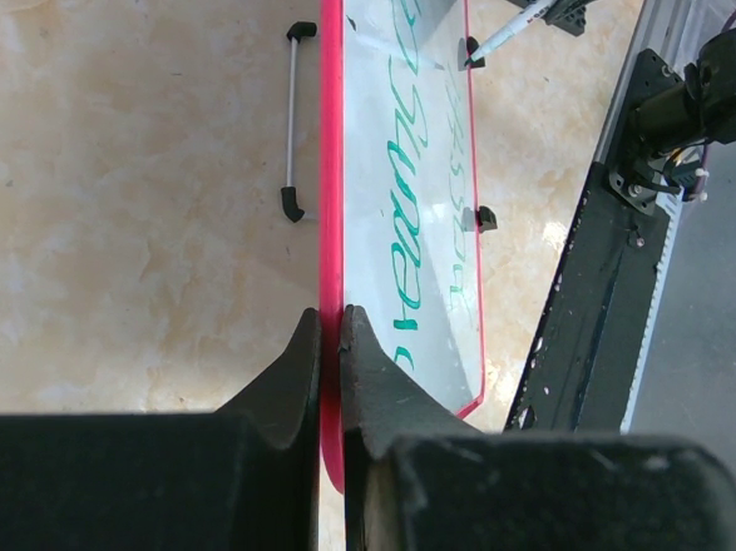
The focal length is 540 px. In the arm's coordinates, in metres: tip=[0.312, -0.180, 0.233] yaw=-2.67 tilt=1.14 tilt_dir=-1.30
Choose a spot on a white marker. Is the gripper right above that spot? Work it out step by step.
White marker: at (542, 5)
Spot straight below the gripper: (201, 352)
Gap right in the picture: about 0.174 m
Gap up in the picture: about 0.211 m
Picture right, in the arm's axes = (cos(yaw), sin(yaw)) = (cos(-2.67), sin(-2.67)) = (-0.891, -0.454)
Picture up, in the arm's axes = (-sin(yaw), cos(yaw)) = (0.454, -0.891)
Move = gap right * picture right + gap up * picture up = 0.174 * (-0.891, -0.454) + 0.211 * (0.454, -0.891) = (-0.059, -0.267) m
Target = tip + move = (0.312, -0.180) + (-0.059, -0.267) = (0.253, -0.447) m
Distance to move = sqrt((-0.059)^2 + (-0.267)^2) = 0.273 m
Lined up (within 0.02 m)? 0.273 >= 0.02, so no
